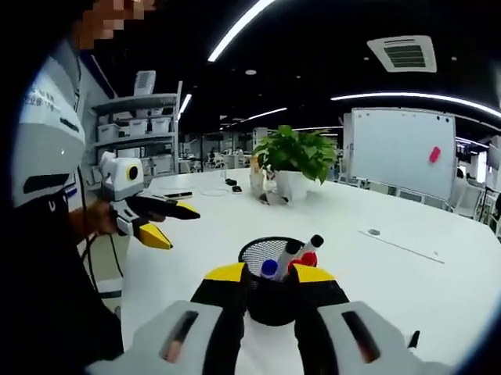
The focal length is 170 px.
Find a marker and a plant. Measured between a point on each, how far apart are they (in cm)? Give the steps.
Marker: at (315, 242), depth ~ 16.5 cm
Plant: at (287, 150), depth ~ 64.2 cm
Gap in the image plane ~ 21.9 cm
Depth gap = 64.2 - 16.5 = 47.7 cm
Total distance = sqrt(gap in the image plane**2 + depth gap**2) = sqrt(21.9**2 + 47.7**2) = 52.5 cm
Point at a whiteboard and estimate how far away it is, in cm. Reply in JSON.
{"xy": [395, 140], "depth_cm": 90.5}
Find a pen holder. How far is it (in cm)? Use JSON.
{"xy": [272, 306], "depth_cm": 15.5}
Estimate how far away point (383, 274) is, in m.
0.229
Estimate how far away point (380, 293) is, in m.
0.186
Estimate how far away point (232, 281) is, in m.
0.078
